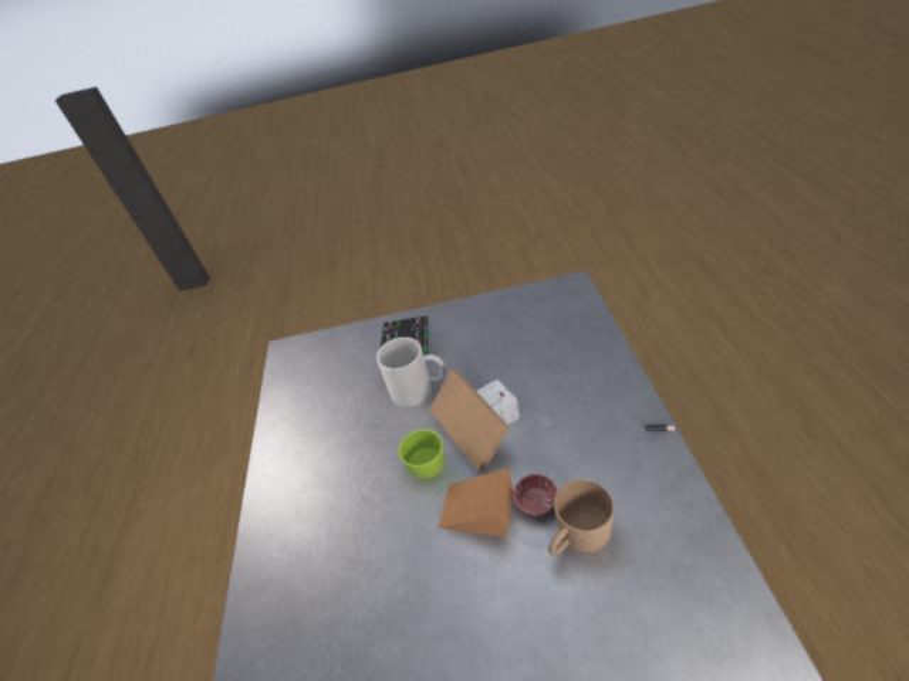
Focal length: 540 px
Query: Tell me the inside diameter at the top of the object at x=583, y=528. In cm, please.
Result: 8
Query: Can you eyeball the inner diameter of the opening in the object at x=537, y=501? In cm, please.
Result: 6
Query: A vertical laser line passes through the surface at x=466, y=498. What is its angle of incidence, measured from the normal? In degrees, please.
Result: 32
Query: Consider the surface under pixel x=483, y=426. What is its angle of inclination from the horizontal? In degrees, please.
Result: 48
